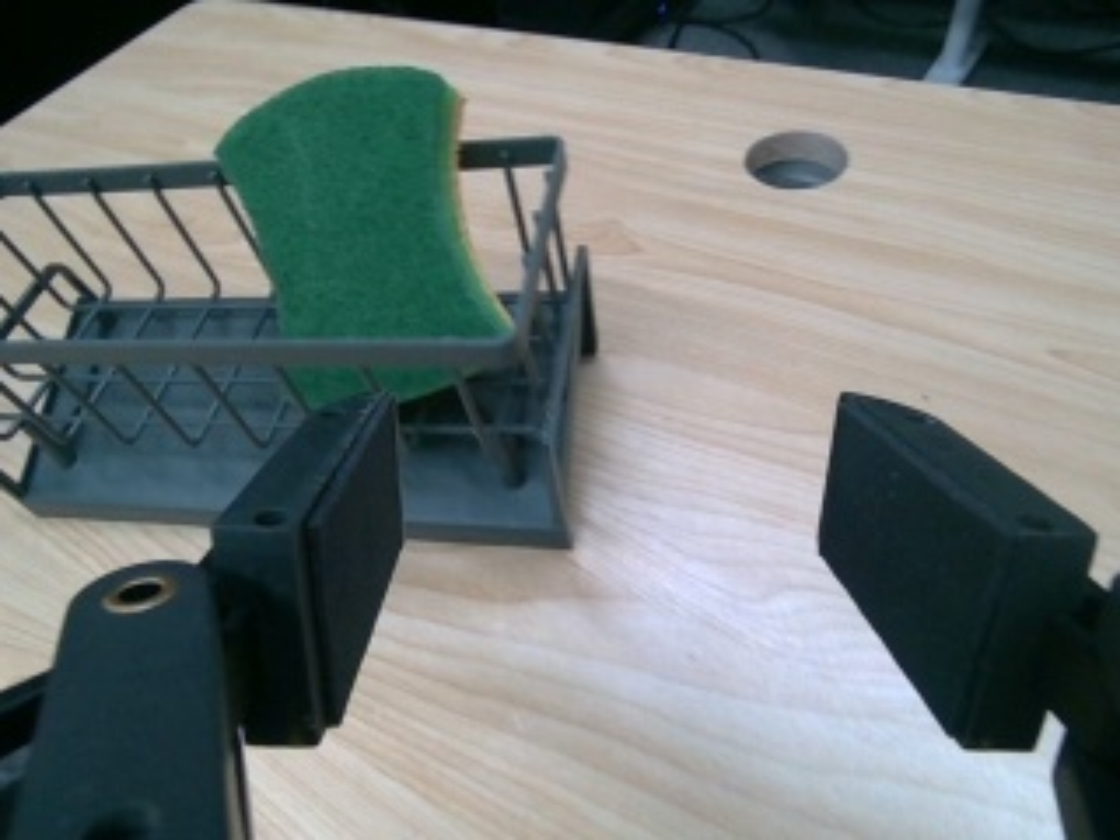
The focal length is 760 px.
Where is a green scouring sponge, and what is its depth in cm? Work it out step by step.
Position in the image: (337, 155)
Edge pixels: (261, 238), (456, 194)
Span in the image = √((456 - 261)² + (238 - 194)²) = 200 px
True span ≈ 6.3 cm
Depth = focal length · true span / span in the image = 760 · 6.3 / 200 = 23.9 cm
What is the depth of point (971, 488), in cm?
7.5
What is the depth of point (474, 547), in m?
0.27
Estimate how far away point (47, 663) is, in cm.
27.2
